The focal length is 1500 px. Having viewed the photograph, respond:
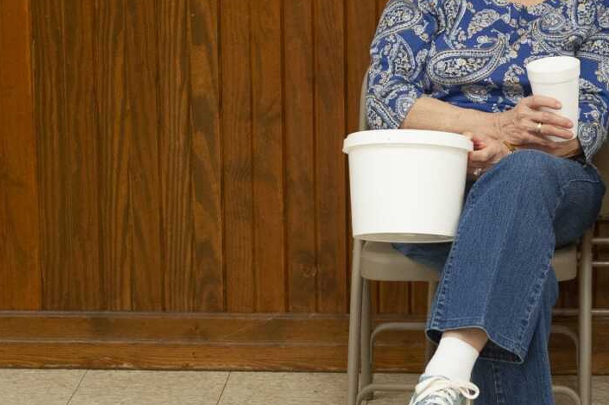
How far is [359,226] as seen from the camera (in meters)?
2.46

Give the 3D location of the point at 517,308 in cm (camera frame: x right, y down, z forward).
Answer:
(33, 17, 233)

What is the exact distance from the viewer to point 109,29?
126 inches

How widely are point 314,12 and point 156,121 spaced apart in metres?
0.41

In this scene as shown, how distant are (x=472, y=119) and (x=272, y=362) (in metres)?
0.91

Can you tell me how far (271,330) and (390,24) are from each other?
0.86m

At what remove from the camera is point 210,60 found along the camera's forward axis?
318cm

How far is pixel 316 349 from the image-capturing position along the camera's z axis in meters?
3.25

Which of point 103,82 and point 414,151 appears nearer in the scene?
point 414,151

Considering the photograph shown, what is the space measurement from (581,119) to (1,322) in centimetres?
142

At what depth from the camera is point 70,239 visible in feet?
10.8

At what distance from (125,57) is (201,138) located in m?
0.23

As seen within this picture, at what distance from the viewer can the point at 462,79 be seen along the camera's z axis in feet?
8.77

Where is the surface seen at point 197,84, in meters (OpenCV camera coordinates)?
(-0.22, -0.25, 3.20)

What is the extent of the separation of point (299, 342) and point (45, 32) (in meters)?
0.85

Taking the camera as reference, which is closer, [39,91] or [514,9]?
[514,9]

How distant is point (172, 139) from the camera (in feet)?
10.6

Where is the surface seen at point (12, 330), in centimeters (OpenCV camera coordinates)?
(-63, 28, 334)

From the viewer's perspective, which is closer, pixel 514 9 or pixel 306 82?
pixel 514 9

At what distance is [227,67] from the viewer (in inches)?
125

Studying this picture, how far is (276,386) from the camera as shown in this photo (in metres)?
3.18
